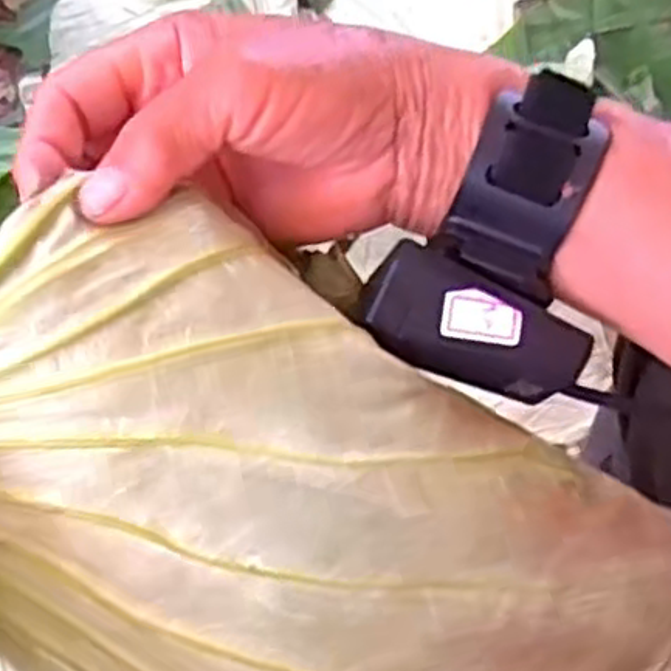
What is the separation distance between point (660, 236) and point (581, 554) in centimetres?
10.2

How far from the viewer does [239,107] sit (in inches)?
11.15

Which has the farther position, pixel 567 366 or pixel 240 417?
pixel 567 366

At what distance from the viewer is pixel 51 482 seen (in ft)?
0.931

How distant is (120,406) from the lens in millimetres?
278

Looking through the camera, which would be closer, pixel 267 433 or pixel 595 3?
pixel 267 433

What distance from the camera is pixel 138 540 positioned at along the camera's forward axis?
289mm

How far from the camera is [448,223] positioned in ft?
1.059

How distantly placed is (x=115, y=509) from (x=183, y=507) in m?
0.020

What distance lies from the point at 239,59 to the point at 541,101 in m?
0.092

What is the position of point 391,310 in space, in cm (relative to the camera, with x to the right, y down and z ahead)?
(1.6, -0.7, 30.8)

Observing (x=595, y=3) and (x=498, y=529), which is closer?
(x=498, y=529)

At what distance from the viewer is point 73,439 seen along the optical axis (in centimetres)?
28.0

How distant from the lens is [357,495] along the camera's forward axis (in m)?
0.294

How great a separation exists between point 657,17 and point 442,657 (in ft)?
2.095

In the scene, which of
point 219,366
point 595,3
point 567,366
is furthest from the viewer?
point 595,3

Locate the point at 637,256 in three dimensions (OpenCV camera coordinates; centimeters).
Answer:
(8.9, -2.3, 30.9)

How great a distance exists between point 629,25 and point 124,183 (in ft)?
2.093

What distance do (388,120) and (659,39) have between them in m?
0.582

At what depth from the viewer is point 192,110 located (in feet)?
0.924

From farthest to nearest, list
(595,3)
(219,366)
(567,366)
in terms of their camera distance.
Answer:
(595,3)
(567,366)
(219,366)

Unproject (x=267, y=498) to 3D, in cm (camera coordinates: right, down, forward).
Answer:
(-2.0, 4.7, 28.7)

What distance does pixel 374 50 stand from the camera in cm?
30.1
